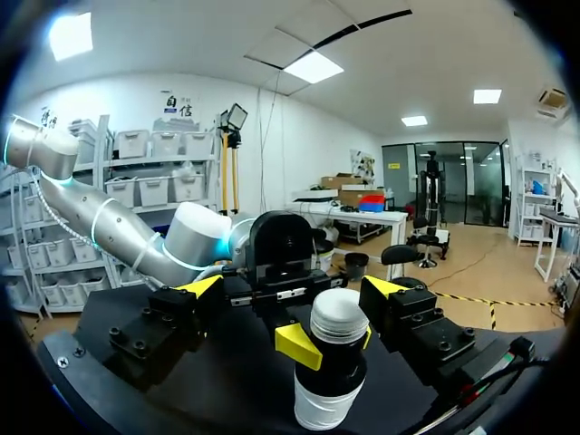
Estimate the distance between the camera and the cap near (340, 315).
A) 0.17 m
B) 0.10 m
B
What's the depth to point (275, 88)?
A) 1.65 m
B) 2.35 m
C) 3.36 m
B
is point (427, 175) further away than 1.1 m from cam
A) No
B) Yes
B
What's the depth to point (424, 112)?
A) 1.82 m
B) 2.67 m
B
Figure out whether point (244, 135) or point (415, 195) is nearer the camera.
A) point (244, 135)
B) point (415, 195)
A
Tell me the distance from the camera to point (433, 195).
A) 3.19 m
B) 1.50 m
C) 2.19 m
C
Distance of point (263, 237) from the lens?
A) 0.19 m
B) 0.02 m
C) 0.04 m
D) 0.09 m
A
